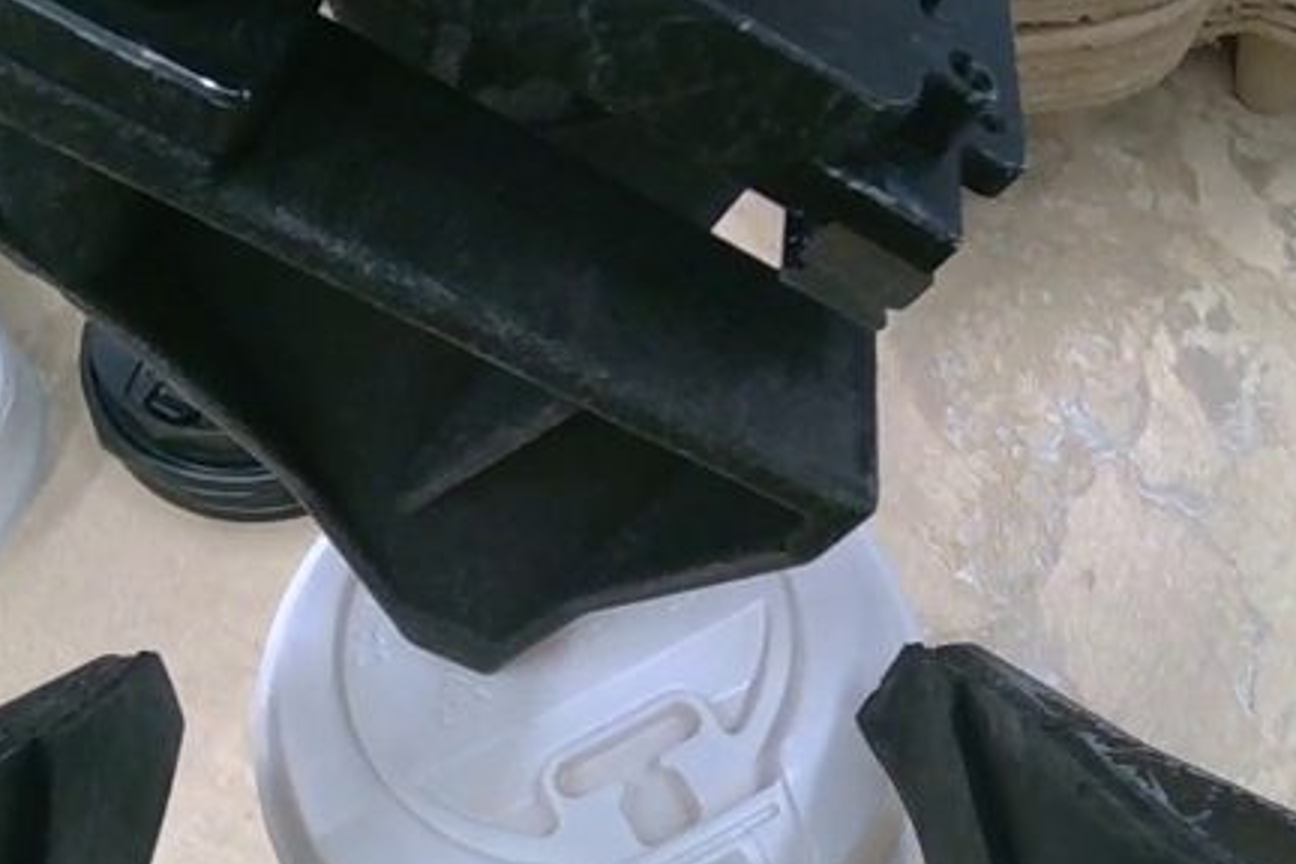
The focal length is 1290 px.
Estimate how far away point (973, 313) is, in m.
0.326
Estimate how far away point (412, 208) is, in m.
0.087
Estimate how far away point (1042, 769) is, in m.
0.111
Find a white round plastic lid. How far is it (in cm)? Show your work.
Pixel: (592, 841)
Edge pixels: (266, 812), (896, 801)
Size in pixels = √((896 − 266)² + (812 − 801)²) = 630 px
Physical size ≈ 7.6 cm
Distance = focal length × physical size / size in pixels = 1290 × 7.6 / 630 = 15.6 cm
